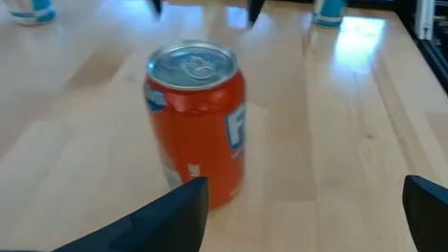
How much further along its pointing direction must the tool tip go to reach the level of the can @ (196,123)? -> The can @ (196,123) is 8.1 centimeters ahead.
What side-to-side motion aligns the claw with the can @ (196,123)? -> 5.5 centimeters to the left, more or less.
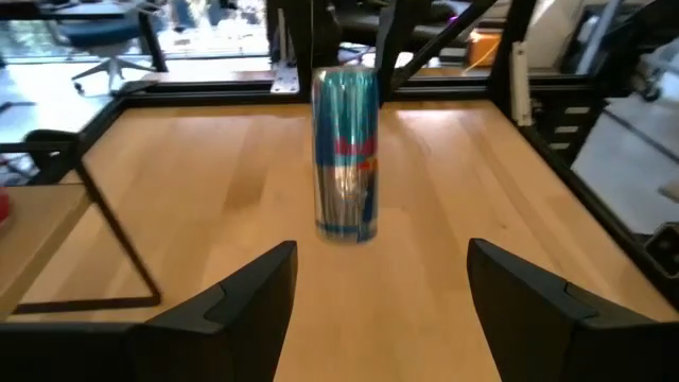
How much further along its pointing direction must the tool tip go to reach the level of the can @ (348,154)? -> The can @ (348,154) is 14.2 centimeters ahead.
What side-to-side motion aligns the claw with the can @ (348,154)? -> 0.7 centimeters to the left, more or less.
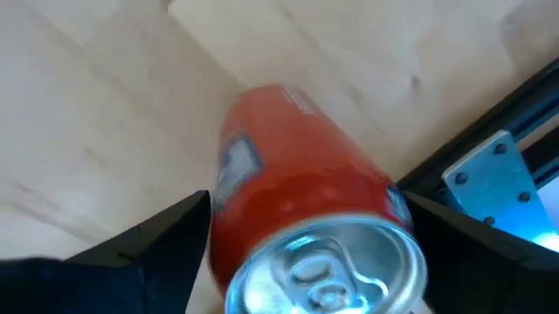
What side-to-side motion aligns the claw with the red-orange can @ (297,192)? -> 0.6 centimeters to the left, more or less.
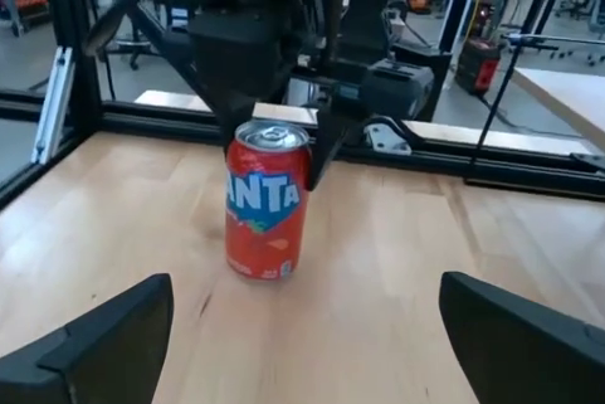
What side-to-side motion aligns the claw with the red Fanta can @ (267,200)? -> 1.0 centimeters to the left, more or less.
